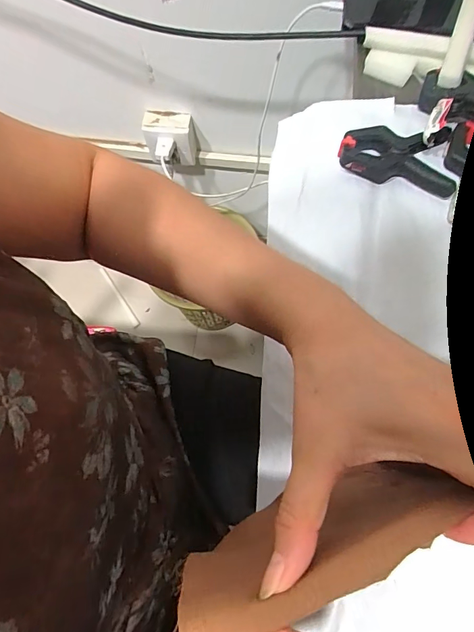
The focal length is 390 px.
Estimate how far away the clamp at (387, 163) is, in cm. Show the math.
Edge pixels: (338, 155), (455, 182)
Real size ≈ 11.6 cm
Size in the image = √((455 - 338)² + (182 - 155)²) = 120 px
Depth = focal length × real size / size in the image = 390 × 11.6 / 120 = 37.7 cm
